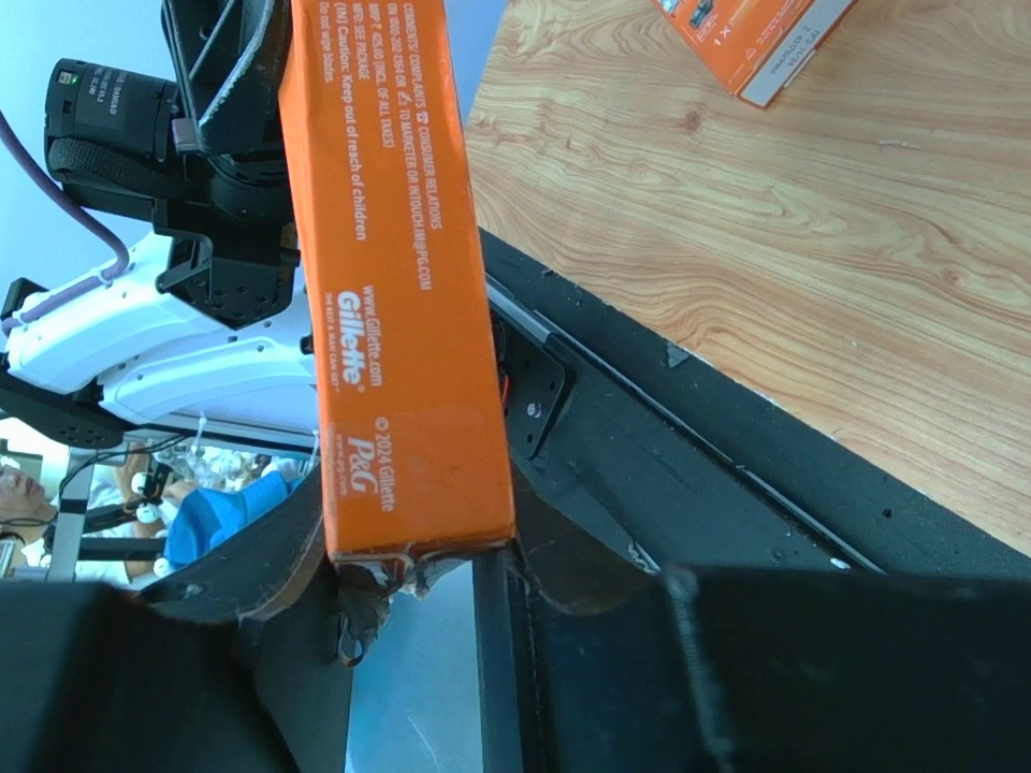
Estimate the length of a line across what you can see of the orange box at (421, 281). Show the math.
Real span: about 2.5 cm
Opposite edges: (311, 294), (484, 275)
Span in pixels = sqrt((484 - 311)^2 + (294 - 275)^2) = 174 px
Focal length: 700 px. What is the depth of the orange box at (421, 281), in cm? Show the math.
Distance from the camera = focal length * real span / span in pixels = 700 * 2.5 / 174 = 10.1 cm
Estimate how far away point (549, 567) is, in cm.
8.3
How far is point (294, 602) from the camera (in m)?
0.07
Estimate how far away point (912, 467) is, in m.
0.26
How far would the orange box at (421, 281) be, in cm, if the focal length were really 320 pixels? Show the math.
Distance from the camera = focal length * real span / span in pixels = 320 * 2.5 / 174 = 4.6 cm
